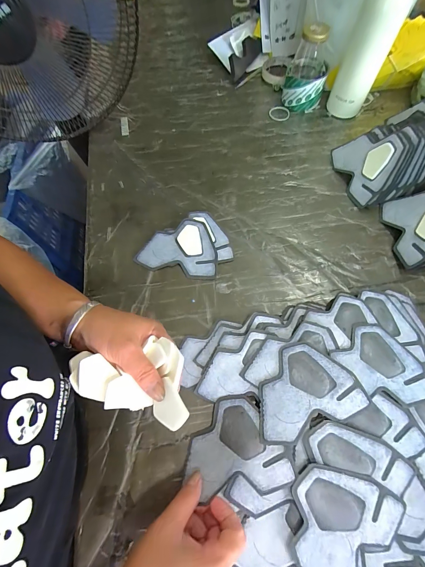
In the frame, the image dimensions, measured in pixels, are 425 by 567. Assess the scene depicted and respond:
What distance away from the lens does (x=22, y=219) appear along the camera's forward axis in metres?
0.791

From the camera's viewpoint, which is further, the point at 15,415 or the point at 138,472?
the point at 138,472

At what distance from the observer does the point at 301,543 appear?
26.8 cm

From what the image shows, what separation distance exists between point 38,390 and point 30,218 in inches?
30.69

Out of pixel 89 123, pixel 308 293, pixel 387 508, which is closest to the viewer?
pixel 387 508

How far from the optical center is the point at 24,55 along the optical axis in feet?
1.173

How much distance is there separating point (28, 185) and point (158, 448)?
72.2 centimetres

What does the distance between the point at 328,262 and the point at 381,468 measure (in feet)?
0.865

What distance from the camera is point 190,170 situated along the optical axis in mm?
494

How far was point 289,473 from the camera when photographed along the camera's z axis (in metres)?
0.285

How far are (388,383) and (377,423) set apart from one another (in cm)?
4.7

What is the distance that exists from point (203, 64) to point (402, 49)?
39.8cm

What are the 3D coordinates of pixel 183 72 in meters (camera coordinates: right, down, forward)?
(-0.067, -0.486, 0.612)

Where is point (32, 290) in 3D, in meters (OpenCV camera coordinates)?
(-0.193, 0.007, 0.285)

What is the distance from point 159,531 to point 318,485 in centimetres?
16.6

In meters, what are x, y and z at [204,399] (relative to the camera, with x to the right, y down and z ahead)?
(-0.010, 0.146, 0.337)

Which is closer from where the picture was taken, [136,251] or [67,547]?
[67,547]

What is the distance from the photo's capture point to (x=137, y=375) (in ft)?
0.857

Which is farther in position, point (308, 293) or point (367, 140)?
point (367, 140)

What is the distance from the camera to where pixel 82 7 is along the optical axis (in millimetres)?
344

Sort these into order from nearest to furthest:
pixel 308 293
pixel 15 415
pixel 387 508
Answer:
pixel 15 415, pixel 387 508, pixel 308 293

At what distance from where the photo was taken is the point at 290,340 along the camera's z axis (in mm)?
344

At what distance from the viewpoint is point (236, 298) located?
395 mm
